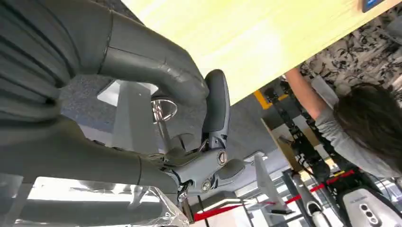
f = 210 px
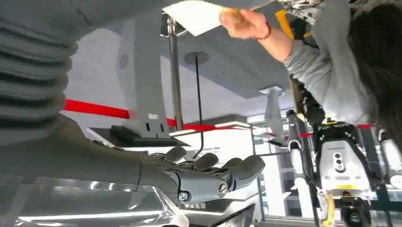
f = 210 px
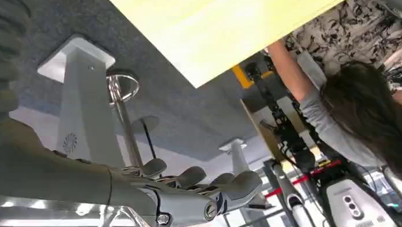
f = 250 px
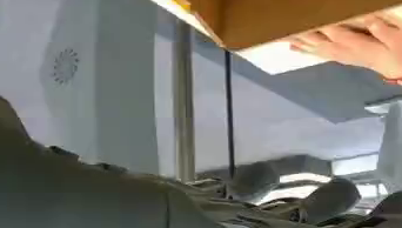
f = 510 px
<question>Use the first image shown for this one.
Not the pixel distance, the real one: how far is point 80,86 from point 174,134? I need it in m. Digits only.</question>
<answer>1.0</answer>
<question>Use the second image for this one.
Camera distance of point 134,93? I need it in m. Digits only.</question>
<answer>1.1</answer>
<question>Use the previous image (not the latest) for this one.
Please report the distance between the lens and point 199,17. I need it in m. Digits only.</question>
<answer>0.4</answer>
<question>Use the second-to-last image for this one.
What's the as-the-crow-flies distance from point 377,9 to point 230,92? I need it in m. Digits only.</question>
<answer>1.6</answer>
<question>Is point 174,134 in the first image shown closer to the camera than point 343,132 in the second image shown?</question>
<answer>no</answer>
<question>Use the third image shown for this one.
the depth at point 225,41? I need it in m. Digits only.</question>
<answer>0.5</answer>
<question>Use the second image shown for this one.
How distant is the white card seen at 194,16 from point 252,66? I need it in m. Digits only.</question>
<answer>2.0</answer>
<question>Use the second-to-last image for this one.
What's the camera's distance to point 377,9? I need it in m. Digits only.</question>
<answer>0.7</answer>
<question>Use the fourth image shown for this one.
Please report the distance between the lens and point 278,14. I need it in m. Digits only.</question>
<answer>0.3</answer>
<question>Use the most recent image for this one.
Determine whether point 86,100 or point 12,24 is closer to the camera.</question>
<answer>point 86,100</answer>
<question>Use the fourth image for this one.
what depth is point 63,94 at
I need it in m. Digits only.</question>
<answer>1.3</answer>
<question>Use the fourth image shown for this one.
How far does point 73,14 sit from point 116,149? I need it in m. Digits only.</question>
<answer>0.4</answer>
